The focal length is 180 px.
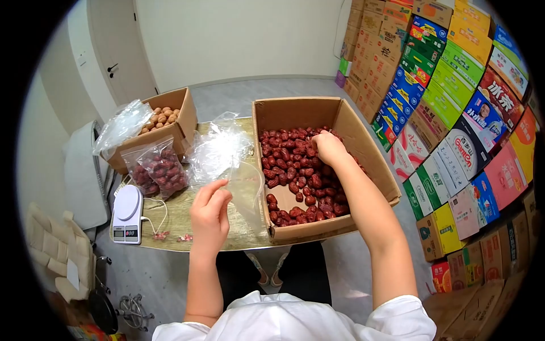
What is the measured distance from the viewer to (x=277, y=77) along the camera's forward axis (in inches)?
77.32

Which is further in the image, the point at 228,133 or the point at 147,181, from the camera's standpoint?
the point at 228,133

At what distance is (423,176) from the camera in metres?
1.12

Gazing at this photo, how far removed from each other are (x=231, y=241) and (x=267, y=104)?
17.47 inches

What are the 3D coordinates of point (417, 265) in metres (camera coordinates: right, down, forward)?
(1.096, 0.748, 0.923)

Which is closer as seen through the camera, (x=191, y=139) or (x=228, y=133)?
(x=191, y=139)

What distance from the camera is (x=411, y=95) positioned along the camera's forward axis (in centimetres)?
114.7

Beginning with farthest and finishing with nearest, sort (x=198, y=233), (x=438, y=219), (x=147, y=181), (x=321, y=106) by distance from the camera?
(x=438, y=219)
(x=321, y=106)
(x=147, y=181)
(x=198, y=233)

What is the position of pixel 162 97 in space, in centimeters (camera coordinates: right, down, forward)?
(-47.4, -29.7, 53.0)

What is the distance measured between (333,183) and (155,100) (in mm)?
735

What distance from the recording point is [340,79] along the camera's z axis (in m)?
2.28

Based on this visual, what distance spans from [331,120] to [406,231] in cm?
120.2

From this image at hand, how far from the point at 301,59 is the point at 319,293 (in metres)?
2.34

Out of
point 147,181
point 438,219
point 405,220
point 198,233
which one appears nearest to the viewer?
point 198,233

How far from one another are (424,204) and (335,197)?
1.27m

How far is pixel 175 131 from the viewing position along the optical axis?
0.45 meters

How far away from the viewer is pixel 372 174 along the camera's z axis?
18.39 inches

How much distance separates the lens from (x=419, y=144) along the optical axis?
114.9 centimetres

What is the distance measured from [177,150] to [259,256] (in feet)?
2.81

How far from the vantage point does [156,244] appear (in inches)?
16.14

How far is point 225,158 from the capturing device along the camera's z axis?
21.95 inches

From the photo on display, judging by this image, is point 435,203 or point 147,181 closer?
point 147,181

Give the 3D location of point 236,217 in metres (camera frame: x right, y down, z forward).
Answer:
(-0.130, 0.131, 0.481)
